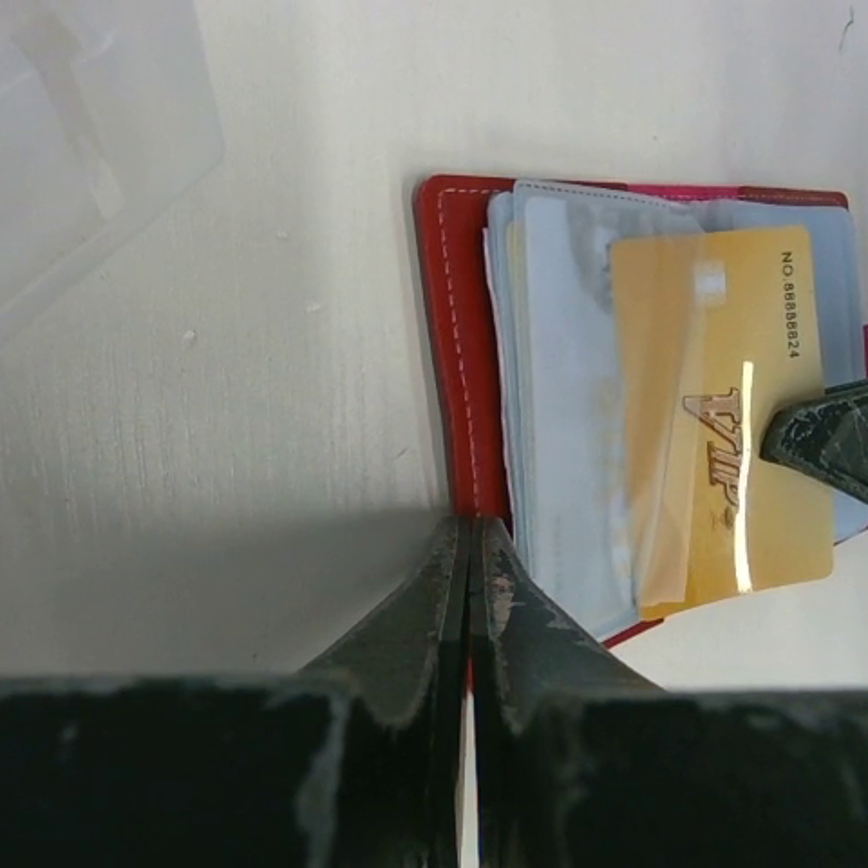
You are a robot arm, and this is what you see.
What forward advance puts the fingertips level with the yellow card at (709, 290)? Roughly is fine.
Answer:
5 cm
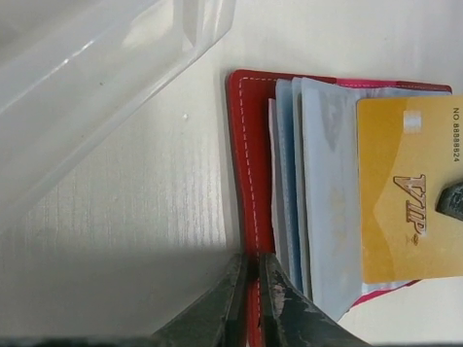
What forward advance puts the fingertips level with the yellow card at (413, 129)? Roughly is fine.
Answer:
7 cm
